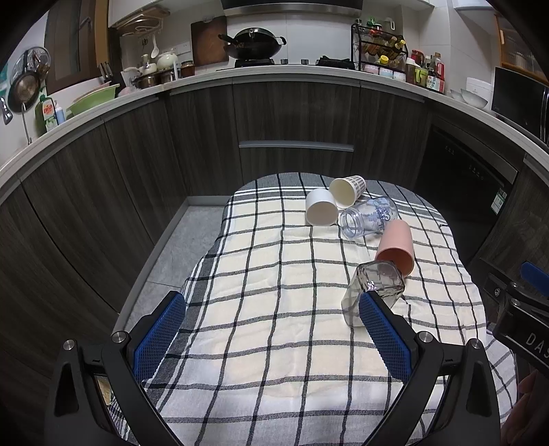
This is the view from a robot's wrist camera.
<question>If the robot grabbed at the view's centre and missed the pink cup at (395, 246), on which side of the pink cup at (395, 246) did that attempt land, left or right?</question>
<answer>left</answer>
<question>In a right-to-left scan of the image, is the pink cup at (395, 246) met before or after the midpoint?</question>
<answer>before</answer>
